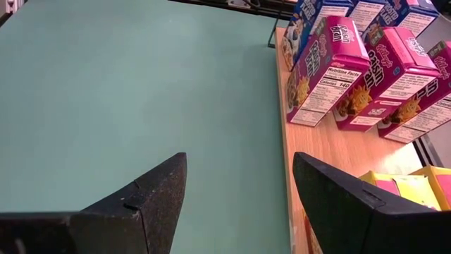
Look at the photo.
To move the Raisin Bran box at pixel (423, 113) onto the spot where the pink cereal box at pixel (332, 63) is, which way and how far in camera left/right, up/down and forward/back?
1) left 13.3 centimetres, down 4.7 centimetres and back 4.6 centimetres 2) right 13.3 centimetres, up 4.7 centimetres and back 4.6 centimetres 3) right 13.3 centimetres, down 4.7 centimetres and back 4.6 centimetres 4) left 13.3 centimetres, up 4.7 centimetres and back 4.6 centimetres
4)
Taking the pink cereal box at pixel (332, 63) as reference, does the blue cereal box at pixel (411, 14) lie to the right or left of it in the picture?
1) right 2) left
1)
Up or down: where is the blue cereal box at pixel (411, 14) in the image relative to the pink cereal box at pixel (332, 63)?
1) down 2) up
2)
